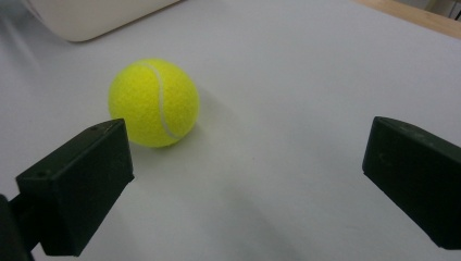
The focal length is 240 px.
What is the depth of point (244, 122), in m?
0.213
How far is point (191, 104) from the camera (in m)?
0.171
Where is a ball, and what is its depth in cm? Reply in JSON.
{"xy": [153, 102], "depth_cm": 15.4}
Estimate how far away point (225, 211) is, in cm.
16.5
